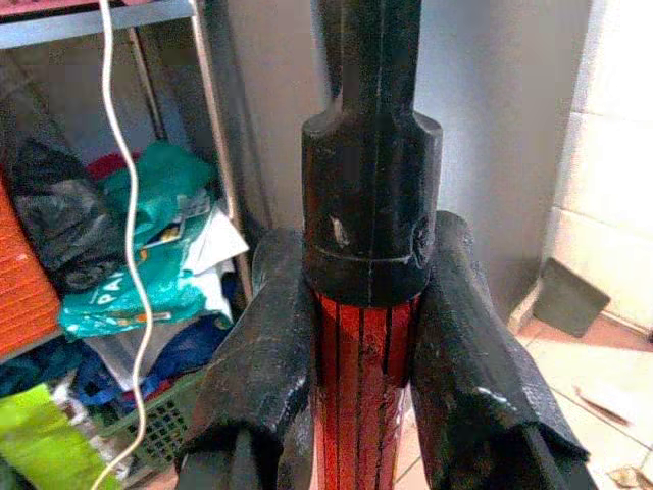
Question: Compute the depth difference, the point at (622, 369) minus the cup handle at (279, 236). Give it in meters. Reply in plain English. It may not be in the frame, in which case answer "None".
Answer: None

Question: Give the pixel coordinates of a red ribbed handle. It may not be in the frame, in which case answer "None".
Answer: (363, 397)

